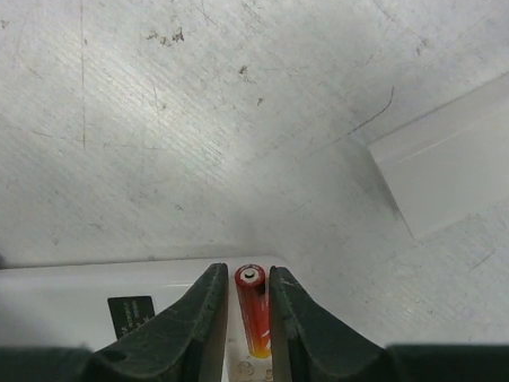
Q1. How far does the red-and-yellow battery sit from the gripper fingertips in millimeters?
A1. 2 mm

